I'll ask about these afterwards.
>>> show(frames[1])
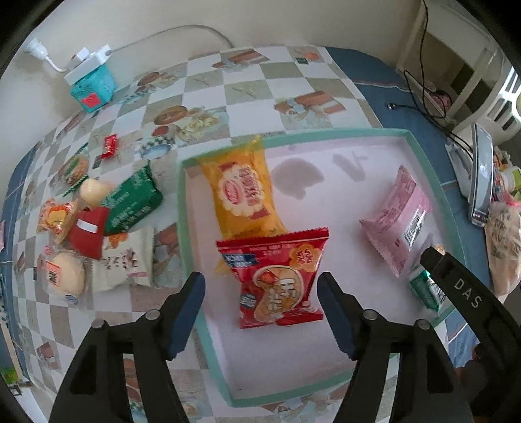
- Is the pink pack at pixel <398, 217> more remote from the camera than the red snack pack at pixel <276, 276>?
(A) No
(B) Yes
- B
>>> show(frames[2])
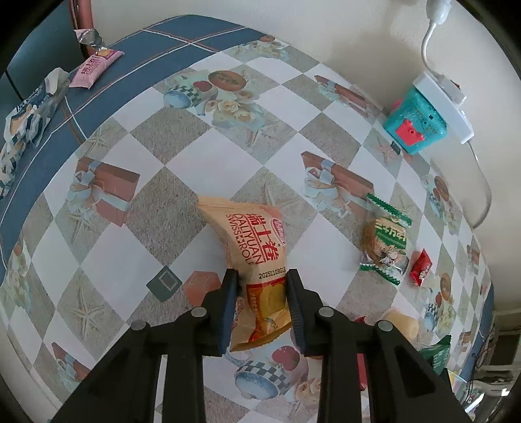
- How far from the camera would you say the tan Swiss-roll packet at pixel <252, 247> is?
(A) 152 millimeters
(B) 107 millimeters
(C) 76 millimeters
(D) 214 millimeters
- B
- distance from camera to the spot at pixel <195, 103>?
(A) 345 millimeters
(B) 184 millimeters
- B
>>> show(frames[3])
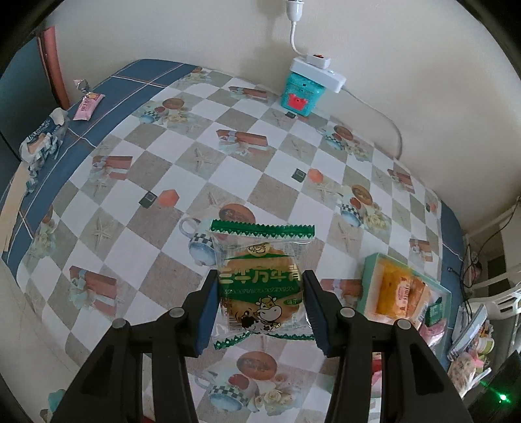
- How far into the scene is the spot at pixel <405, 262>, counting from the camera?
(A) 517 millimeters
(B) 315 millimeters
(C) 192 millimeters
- B
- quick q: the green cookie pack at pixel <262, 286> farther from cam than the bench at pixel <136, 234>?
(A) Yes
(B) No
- B
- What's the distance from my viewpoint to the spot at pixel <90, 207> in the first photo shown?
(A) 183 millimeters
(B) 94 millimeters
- A
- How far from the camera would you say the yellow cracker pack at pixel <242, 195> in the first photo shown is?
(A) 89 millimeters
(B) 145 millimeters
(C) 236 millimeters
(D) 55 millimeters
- B
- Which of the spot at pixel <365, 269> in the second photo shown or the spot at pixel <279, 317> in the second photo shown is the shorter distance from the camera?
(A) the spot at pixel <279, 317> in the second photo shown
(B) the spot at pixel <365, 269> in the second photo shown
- A
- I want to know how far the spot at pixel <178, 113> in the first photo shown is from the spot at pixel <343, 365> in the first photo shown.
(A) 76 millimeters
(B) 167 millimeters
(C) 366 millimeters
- C
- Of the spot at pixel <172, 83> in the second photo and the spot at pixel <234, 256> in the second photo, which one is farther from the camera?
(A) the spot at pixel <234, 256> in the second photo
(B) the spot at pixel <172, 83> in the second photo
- B
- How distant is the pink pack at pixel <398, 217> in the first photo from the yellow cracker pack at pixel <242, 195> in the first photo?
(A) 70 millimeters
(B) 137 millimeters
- B
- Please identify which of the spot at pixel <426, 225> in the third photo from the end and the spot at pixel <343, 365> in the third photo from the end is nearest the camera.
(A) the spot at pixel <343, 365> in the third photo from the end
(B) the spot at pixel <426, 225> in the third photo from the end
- A
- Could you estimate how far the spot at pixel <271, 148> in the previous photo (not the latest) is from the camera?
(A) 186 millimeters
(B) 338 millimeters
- A
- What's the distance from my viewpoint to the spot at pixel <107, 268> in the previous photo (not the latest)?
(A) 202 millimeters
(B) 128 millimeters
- B
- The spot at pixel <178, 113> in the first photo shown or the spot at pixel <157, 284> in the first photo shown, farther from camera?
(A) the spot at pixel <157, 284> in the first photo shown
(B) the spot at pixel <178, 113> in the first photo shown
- B
